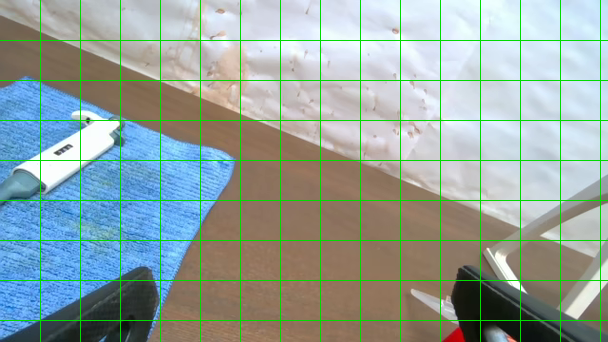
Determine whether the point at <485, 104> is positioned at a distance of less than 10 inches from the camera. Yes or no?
No
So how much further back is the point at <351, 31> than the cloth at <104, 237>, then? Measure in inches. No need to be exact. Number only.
11
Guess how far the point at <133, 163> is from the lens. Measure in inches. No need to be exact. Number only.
14
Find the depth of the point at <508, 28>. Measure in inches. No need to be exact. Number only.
21
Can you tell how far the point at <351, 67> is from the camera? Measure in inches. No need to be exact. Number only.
22
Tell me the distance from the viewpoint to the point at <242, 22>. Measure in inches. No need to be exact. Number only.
21
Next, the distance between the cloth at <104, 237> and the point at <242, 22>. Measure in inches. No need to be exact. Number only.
17
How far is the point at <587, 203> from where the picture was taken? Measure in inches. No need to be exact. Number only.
16
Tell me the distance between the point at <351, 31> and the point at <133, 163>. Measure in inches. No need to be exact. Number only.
16
